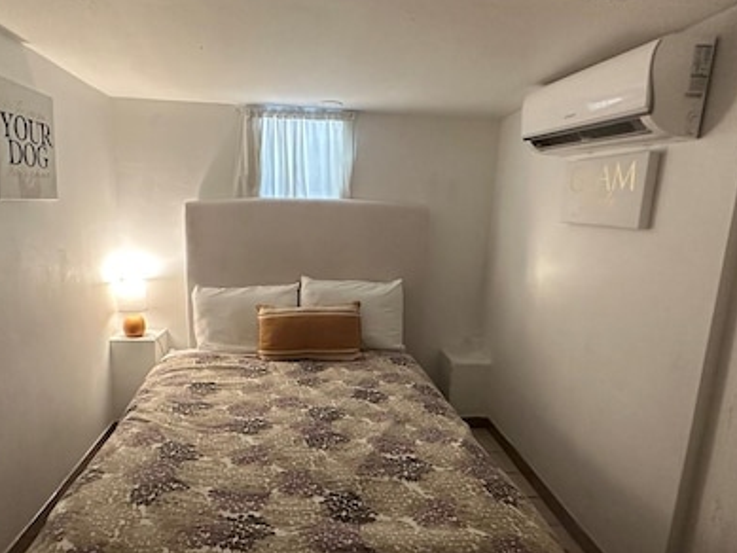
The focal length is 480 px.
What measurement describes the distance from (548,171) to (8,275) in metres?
2.49

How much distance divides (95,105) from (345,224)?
158cm

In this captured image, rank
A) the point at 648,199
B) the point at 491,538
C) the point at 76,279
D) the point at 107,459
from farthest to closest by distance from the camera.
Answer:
the point at 76,279, the point at 648,199, the point at 107,459, the point at 491,538

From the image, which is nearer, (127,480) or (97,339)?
(127,480)

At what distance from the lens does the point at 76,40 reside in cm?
185

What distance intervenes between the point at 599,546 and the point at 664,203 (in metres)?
1.38

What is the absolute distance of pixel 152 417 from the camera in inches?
70.2

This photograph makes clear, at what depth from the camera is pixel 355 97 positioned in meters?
2.72

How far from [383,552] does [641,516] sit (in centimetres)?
115

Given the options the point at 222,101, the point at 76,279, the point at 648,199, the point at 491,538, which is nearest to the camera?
the point at 491,538

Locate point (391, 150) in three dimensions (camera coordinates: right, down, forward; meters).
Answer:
(0.13, -0.80, 3.18)

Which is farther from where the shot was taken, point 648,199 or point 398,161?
point 398,161

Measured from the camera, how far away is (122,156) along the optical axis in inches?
117

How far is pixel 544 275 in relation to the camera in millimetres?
2544

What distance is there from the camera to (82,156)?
2516 mm

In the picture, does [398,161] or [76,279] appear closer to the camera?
[76,279]

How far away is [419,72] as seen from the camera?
219 cm

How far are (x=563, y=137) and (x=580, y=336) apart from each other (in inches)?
34.2

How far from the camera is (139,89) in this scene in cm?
269

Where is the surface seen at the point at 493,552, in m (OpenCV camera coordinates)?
(0.30, 0.68, 1.18)

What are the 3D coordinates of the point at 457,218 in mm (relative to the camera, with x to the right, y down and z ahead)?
(577, -372, 3294)

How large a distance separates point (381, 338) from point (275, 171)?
4.12 feet

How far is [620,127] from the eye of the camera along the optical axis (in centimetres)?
179
